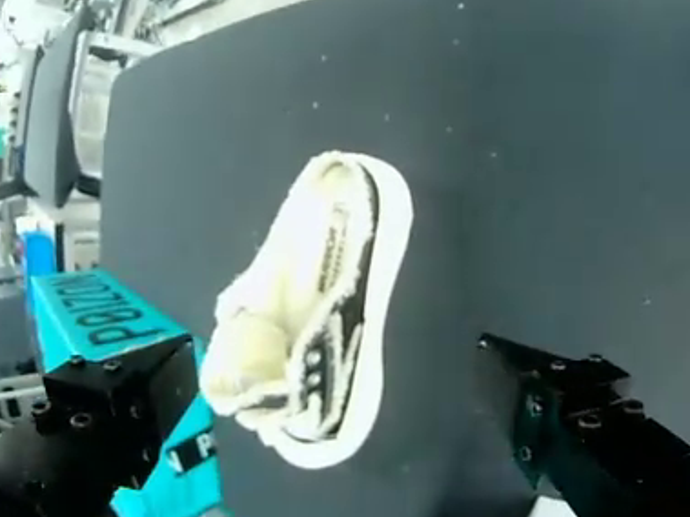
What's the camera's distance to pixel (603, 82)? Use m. 0.175 metres
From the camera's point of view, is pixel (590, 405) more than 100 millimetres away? No
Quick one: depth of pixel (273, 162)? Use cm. 33.9 centimetres
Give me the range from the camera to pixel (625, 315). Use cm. 18.6 centimetres
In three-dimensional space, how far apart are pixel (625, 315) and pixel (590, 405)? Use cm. 16.7 centimetres
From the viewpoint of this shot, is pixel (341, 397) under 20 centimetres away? No
